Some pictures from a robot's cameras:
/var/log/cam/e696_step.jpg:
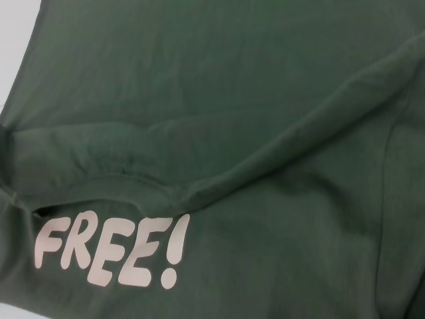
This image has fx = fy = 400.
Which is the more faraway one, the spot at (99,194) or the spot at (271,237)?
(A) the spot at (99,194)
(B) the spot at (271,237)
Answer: (A)
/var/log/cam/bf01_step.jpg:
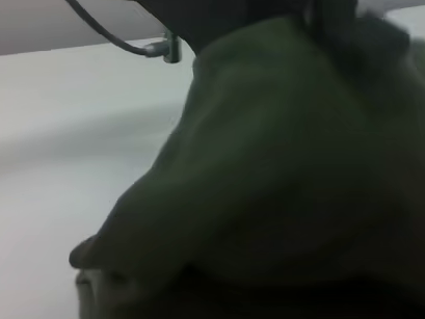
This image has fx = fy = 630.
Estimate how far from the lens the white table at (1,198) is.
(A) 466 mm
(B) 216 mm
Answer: (A)
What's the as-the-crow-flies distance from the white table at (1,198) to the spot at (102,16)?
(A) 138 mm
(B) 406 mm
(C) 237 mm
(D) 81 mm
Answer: (B)
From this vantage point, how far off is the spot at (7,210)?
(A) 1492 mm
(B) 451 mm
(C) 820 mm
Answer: (B)
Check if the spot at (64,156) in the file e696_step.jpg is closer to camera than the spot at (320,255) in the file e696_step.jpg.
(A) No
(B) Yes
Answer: (A)
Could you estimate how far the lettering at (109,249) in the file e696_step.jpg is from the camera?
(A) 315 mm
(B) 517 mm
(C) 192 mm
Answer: (A)
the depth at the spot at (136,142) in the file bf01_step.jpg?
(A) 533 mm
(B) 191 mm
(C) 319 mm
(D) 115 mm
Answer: (A)
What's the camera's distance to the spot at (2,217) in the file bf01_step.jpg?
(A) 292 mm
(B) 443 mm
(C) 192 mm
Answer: (B)
